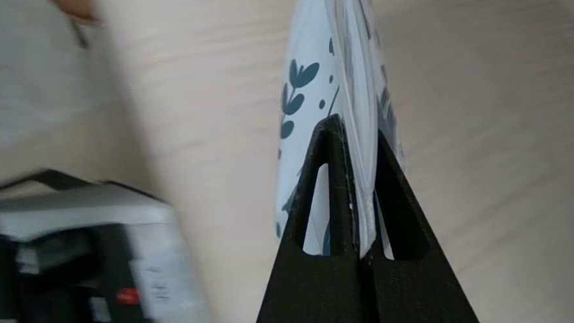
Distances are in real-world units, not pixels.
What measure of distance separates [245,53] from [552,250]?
252 millimetres

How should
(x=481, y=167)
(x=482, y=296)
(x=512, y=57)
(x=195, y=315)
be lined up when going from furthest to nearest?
(x=195, y=315) → (x=512, y=57) → (x=481, y=167) → (x=482, y=296)

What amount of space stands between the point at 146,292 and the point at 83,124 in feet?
2.018

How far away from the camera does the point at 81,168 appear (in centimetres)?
111.8

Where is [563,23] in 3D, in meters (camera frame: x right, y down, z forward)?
(0.236, -0.117, 0.337)

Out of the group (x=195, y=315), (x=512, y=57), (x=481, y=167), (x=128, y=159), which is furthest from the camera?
(x=128, y=159)

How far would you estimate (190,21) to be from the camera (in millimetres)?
322

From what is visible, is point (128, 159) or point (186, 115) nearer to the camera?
point (186, 115)

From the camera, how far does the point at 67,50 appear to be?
4.114 feet

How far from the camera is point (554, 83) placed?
1.031 ft

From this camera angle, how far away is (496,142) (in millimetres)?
294

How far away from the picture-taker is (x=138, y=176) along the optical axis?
111.1cm

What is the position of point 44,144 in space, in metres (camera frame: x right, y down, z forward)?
(-0.639, -0.045, 1.142)

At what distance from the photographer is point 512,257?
10.45 inches

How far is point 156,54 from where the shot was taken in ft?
1.026

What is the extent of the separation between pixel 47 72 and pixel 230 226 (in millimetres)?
1194

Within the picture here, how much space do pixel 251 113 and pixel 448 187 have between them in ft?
0.475

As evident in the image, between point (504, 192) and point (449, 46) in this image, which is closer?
point (504, 192)

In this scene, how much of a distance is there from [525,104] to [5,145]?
4.084 feet

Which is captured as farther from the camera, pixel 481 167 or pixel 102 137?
pixel 102 137

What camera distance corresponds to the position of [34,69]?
1.230m

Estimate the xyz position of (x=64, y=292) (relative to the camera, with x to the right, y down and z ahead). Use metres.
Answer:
(-0.402, 0.237, 0.793)

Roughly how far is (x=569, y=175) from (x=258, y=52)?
0.242 meters
